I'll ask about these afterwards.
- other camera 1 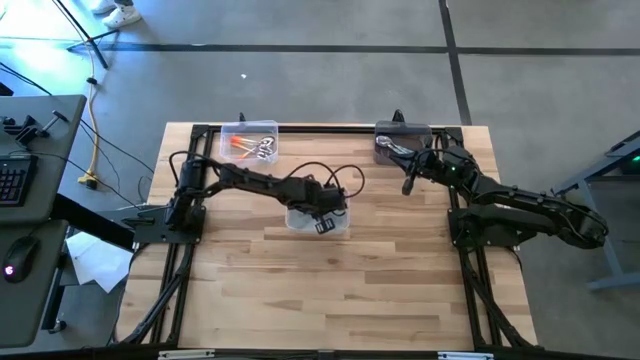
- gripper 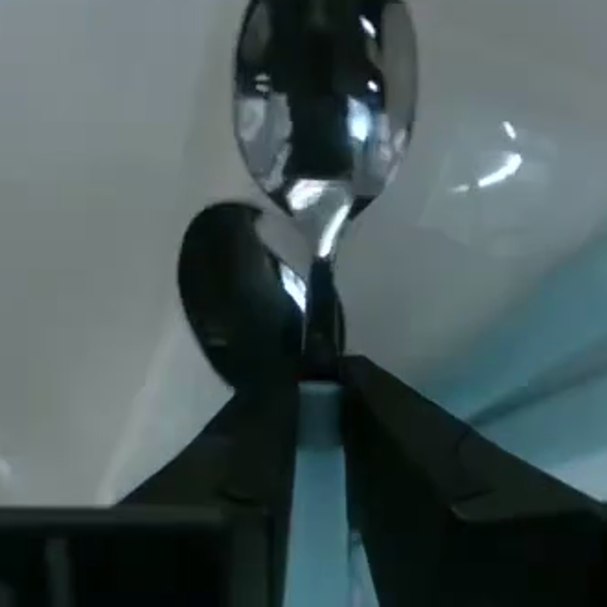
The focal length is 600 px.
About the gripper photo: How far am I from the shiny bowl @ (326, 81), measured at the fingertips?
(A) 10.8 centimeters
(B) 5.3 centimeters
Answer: (B) 5.3 centimeters
